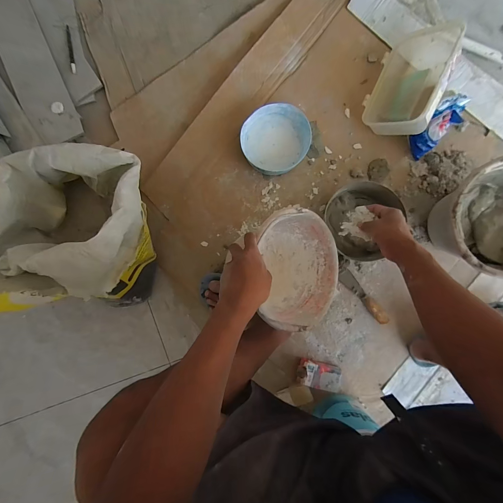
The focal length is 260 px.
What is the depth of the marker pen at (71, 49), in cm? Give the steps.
Opposite edges: (67, 25), (74, 74)
Physical size parallel to the image plane ~ 13.4 cm
Size in the image = sqrt((74 - 67)**2 + (74 - 25)**2) = 49 px
Depth = focal length * physical size / size in the image = 260 * 13.4 / 49 = 71.1 cm
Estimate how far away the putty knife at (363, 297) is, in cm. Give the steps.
Opposite edges: (339, 270), (385, 324)
Physical size parallel to the image plane ~ 17.9 cm
Size in the image = sqrt((385 - 339)**2 + (324 - 270)**2) = 71 px
Depth = focal length * physical size / size in the image = 260 * 17.9 / 71 = 65.5 cm
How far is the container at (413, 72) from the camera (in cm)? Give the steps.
Opposite edges: (439, 24), (387, 135)
Physical size parallel to the image plane ~ 29.3 cm
Size in the image = sqrt((439 - 387)**2 + (135 - 24)**2) = 123 px
Depth = focal length * physical size / size in the image = 260 * 29.3 / 123 = 61.9 cm
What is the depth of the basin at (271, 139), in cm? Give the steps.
Opposite edges: (277, 102), (276, 175)
Physical size parallel to the image plane ~ 18.6 cm
Size in the image = sqrt((277 - 276)**2 + (175 - 102)**2) = 73 px
Depth = focal length * physical size / size in the image = 260 * 18.6 / 73 = 66.2 cm
